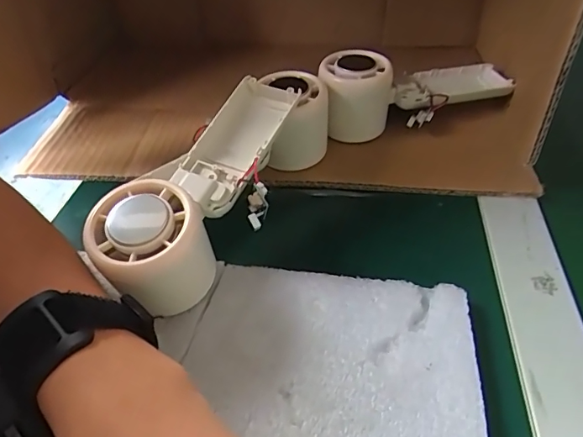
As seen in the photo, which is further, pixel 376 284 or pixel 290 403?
pixel 376 284

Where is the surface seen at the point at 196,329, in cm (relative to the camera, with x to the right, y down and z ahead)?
(-5.0, 5.9, 25.1)

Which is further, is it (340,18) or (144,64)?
(340,18)

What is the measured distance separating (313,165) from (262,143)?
3.16 inches

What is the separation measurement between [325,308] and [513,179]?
17.3 cm

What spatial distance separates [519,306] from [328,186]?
15.0 centimetres

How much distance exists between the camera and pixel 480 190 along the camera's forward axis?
342 millimetres

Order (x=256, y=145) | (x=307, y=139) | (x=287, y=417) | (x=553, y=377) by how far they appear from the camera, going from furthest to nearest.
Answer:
1. (x=307, y=139)
2. (x=256, y=145)
3. (x=553, y=377)
4. (x=287, y=417)

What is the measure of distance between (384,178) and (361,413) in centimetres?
18.0

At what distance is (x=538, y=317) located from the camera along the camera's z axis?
266 mm

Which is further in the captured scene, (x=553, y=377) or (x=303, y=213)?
(x=303, y=213)

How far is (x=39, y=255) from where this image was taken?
0.765ft

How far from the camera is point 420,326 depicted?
251 mm

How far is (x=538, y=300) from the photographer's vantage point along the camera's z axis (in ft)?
0.90

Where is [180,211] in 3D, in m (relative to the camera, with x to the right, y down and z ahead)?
(-0.055, -0.004, 0.234)

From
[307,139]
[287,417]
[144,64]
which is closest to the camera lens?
[287,417]

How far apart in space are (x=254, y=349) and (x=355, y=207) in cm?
14.5

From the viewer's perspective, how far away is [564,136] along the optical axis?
551 mm

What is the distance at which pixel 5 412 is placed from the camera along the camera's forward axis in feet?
0.60

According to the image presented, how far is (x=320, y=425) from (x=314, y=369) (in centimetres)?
2.7

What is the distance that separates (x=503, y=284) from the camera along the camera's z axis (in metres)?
0.29

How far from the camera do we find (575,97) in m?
0.49

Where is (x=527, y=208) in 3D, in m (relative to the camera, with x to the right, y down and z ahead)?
(0.166, -0.007, 0.333)
